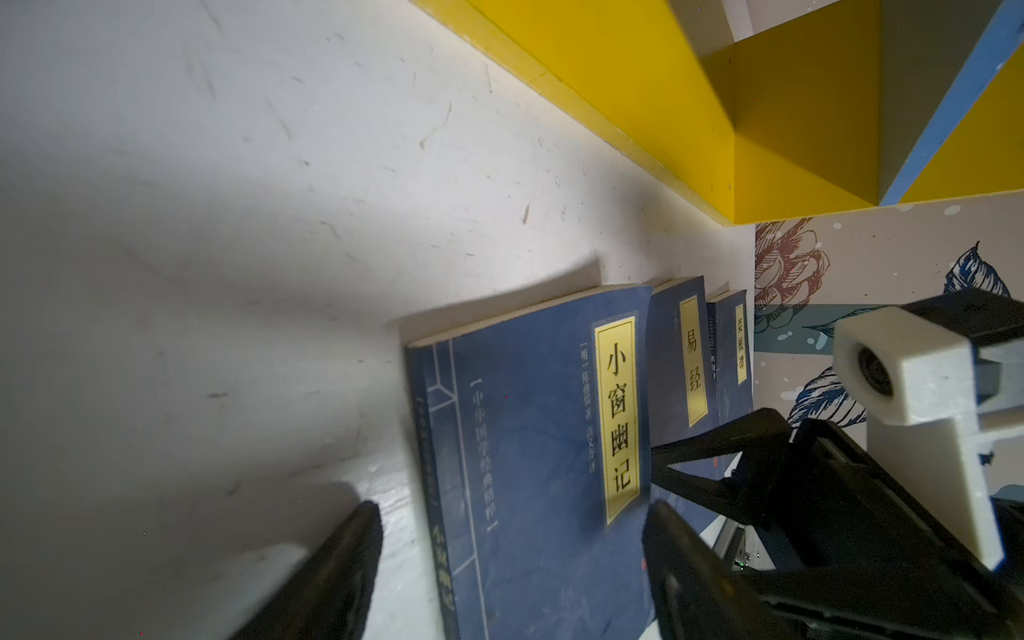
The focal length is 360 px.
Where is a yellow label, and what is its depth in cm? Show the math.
Position in the image: (616, 334)
Edges: (614, 321), (621, 511)
Span in the image = sqrt((621 - 614)**2 + (511 - 321)**2) = 190 px
Actual span ~ 8.9 cm
Depth = focal length * actual span / span in the image = 360 * 8.9 / 190 = 16.9 cm
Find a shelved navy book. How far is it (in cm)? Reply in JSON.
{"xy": [524, 385], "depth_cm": 12.6}
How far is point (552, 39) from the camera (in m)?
0.14
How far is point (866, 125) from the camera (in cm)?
34.8
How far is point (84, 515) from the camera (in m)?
0.06
